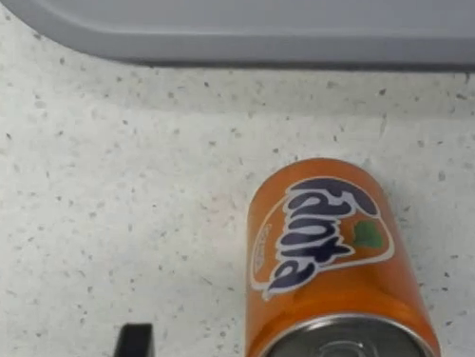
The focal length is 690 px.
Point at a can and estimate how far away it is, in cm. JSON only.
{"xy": [341, 335], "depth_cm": 18.9}
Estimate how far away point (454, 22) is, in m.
0.225
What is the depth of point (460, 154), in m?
0.264
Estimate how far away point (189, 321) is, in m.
0.313
